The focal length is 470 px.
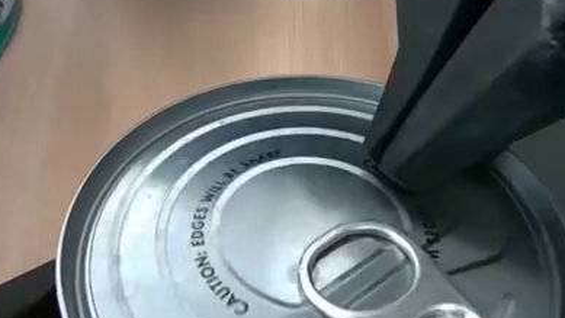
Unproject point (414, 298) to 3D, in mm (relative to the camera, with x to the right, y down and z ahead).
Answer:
(21, 22, 75)

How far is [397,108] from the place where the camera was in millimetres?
81

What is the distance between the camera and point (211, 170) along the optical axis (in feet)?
0.293

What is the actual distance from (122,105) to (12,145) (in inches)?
1.47

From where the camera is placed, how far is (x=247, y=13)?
16.4cm

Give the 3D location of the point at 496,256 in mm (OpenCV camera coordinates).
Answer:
(37, 17, 83)

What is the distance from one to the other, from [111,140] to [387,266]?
0.332 feet

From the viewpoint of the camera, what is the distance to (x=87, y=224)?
0.269ft

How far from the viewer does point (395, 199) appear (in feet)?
0.287

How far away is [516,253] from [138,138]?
0.239 ft

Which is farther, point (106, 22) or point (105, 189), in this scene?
point (106, 22)

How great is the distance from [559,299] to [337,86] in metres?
0.055

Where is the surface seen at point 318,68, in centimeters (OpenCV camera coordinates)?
(1.2, -2.9, 15.5)

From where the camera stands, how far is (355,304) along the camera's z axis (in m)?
0.076

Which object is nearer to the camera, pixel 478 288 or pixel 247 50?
pixel 478 288

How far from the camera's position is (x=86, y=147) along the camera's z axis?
0.477 ft

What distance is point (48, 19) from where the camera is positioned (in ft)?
0.541

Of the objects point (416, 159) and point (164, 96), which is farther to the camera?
point (164, 96)

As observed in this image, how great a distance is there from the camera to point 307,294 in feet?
0.249

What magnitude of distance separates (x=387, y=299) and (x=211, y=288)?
29 mm

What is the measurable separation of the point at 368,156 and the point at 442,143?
0.019m
